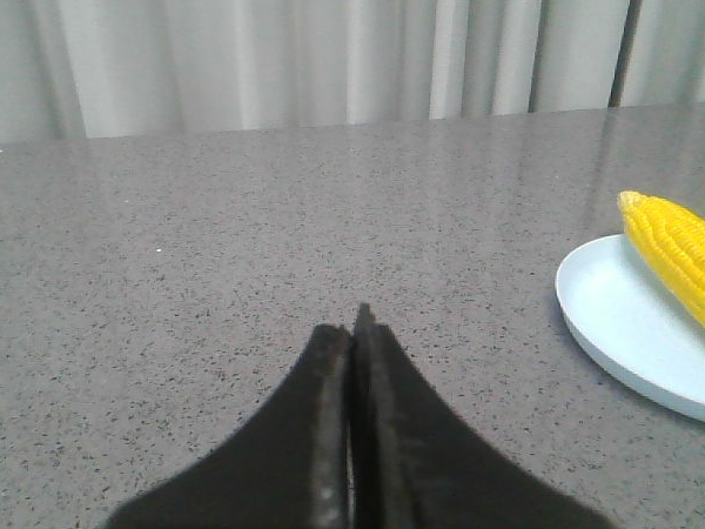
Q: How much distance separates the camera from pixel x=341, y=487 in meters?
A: The depth is 0.069 m.
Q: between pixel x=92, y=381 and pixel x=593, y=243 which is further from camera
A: Pixel x=593, y=243 is further away.
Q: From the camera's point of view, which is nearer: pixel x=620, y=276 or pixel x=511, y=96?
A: Pixel x=620, y=276.
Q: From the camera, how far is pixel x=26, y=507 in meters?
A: That's 0.268 m.
